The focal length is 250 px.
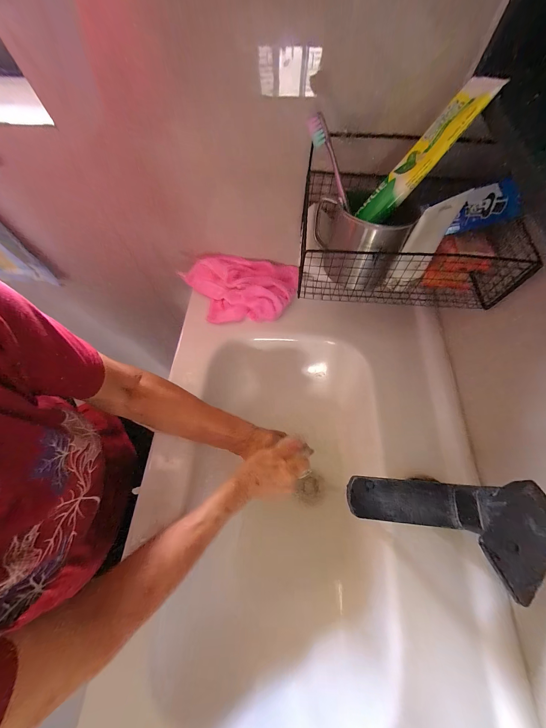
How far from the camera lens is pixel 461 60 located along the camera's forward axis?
0.28 metres

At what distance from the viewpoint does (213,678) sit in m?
0.32

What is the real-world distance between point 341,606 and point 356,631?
0.096 ft

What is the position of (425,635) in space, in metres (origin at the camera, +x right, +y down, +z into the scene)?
(0.196, 0.349, 0.319)

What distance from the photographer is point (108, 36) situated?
0.787 feet

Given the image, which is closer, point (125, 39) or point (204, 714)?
point (125, 39)

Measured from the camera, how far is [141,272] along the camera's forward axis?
0.57 m

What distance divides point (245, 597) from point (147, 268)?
65.3 centimetres

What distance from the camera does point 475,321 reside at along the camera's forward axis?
0.36 metres

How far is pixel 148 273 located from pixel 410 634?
0.78 meters

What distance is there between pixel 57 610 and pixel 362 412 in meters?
0.47

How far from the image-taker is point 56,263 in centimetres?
53.5

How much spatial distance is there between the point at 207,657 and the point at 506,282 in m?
0.62

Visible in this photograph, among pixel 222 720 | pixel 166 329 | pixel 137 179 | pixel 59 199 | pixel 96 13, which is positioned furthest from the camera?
pixel 166 329

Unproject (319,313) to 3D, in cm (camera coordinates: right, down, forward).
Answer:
(8.7, -9.4, 46.4)

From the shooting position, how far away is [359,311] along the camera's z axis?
44.0cm

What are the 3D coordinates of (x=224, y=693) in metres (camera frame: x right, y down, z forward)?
(-0.059, 0.405, 0.305)

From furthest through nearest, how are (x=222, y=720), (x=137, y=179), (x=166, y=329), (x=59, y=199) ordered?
(x=166, y=329)
(x=59, y=199)
(x=137, y=179)
(x=222, y=720)

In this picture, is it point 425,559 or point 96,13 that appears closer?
point 96,13

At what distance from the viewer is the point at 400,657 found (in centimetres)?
31.6

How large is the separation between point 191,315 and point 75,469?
0.991 feet

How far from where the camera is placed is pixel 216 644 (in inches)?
13.51

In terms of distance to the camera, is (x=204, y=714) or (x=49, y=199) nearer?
(x=204, y=714)
